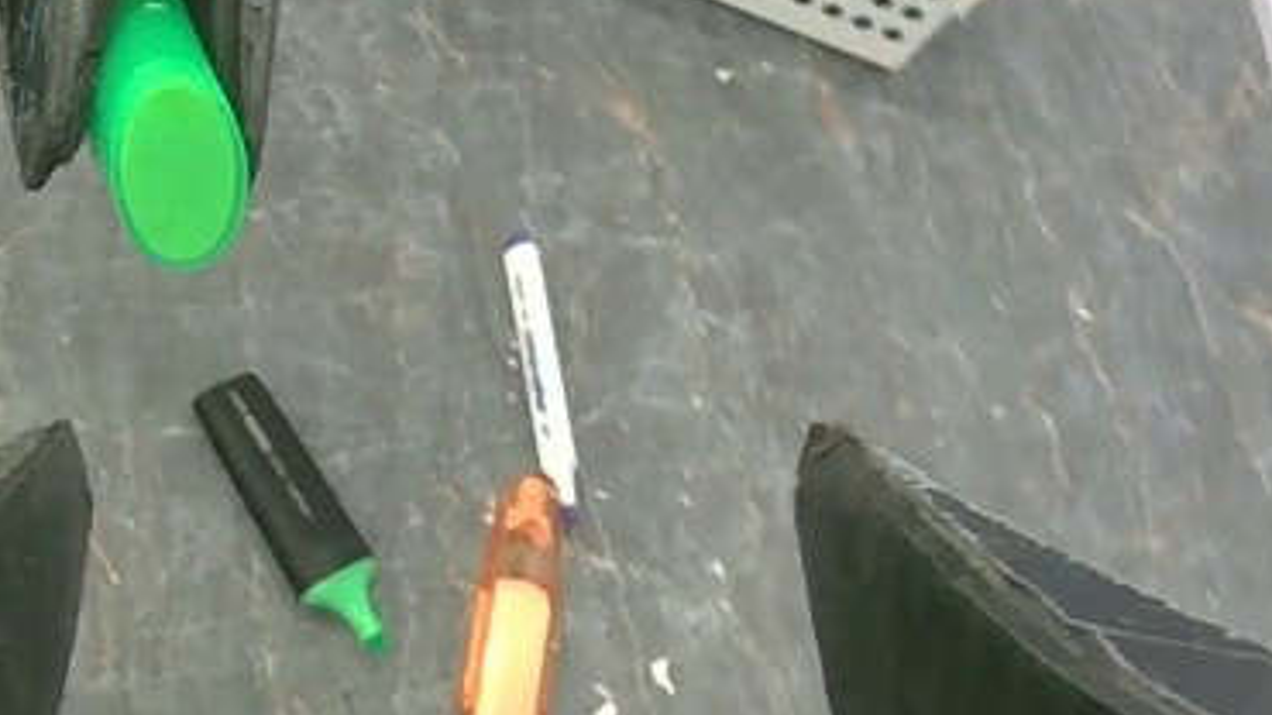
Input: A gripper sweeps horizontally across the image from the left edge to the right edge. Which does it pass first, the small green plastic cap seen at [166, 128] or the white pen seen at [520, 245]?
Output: the small green plastic cap
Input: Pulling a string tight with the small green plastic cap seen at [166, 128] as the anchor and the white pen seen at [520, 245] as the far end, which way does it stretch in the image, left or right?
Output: right
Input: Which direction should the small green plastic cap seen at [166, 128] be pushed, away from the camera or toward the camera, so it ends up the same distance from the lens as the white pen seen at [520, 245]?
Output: away from the camera
